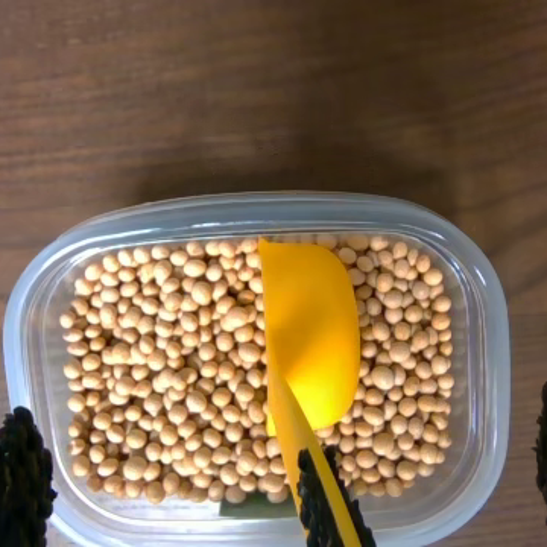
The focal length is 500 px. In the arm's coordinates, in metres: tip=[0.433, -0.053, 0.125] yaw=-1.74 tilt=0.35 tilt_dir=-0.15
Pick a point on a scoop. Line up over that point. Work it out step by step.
Scoop: at (309, 342)
Going straight down, the gripper lands at: (278, 380)
Error right in the image ≈ 0.009 m
Error up in the image ≈ 0.010 m
Image right, in the arm's axes = (cos(yaw), sin(yaw)) = (cos(-1.74), sin(-1.74)) = (-0.168, -0.986)
Image up, in the arm's axes = (-sin(yaw), cos(yaw)) = (0.986, -0.168)
Move = error right * image right + error up * image up = 0.009 * (-0.168, -0.986) + 0.010 * (0.986, -0.168) = (0.008, -0.011) m
Target = tip + move = (0.433, -0.053) + (0.008, -0.011) = (0.441, -0.064) m
Length of the move = sqrt(0.008^2 + (-0.011)^2) = 0.014 m
Lined up to begin with (within 0.02 m)? 0.014 < 0.02, so yes
